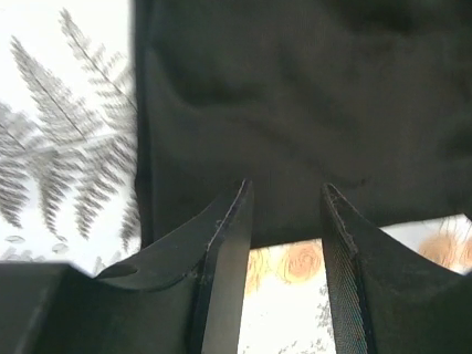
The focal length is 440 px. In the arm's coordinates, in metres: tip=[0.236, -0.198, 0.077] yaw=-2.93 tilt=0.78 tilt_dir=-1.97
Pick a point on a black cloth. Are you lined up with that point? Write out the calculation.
Black cloth: at (350, 29)
Where the gripper would land if it went straight down: (229, 155)
Gap right in the image ≈ 0.055 m
Gap up in the image ≈ 0.053 m
Image right, in the arm's axes = (cos(yaw), sin(yaw)) = (cos(-2.93), sin(-2.93)) = (-0.978, -0.210)
Image up, in the arm's axes = (-sin(yaw), cos(yaw)) = (0.210, -0.978)
Move = gap right · image right + gap up · image up = 0.055 · (-0.978, -0.210) + 0.053 · (0.210, -0.978) = (-0.043, -0.063) m
Target = tip + move = (0.236, -0.198) + (-0.043, -0.063) = (0.193, -0.261) m
Length of the move = √((-0.043)² + (-0.063)²) = 0.076 m
Lined up (within 0.02 m)? 0.076 ≥ 0.02, so no
